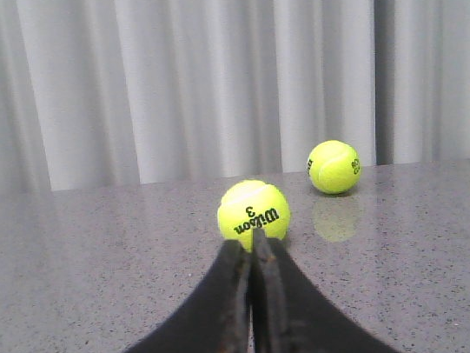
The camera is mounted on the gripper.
Operator: How wide does the yellow ball at [334, 163] measure? A rough figure will do. Reply in plain English.
Robot: To fit around the yellow ball at [334, 163], the fingers should spread 65 millimetres.
